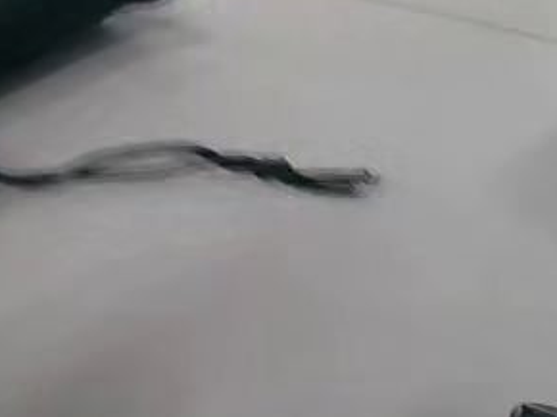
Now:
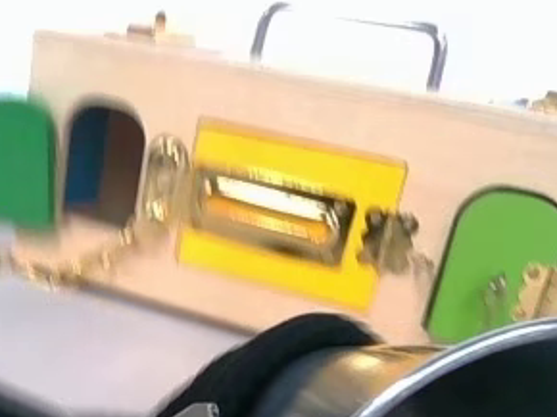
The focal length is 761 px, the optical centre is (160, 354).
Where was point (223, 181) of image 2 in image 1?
out of view
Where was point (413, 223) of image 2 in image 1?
out of view
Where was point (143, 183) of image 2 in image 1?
out of view
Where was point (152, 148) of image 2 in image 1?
out of view
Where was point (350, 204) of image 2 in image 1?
out of view
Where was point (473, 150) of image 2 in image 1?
out of view
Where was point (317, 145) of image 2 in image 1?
out of view
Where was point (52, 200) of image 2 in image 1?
out of view
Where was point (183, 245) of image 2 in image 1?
out of view
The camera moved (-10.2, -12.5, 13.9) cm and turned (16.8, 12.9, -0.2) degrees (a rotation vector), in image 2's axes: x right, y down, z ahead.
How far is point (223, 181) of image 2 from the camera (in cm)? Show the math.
In image 1: out of view, so can't triangulate
Depth by eye ≈ 36.3 cm
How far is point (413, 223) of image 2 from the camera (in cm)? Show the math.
In image 1: out of view, so can't triangulate
Depth by eye ≈ 33.6 cm
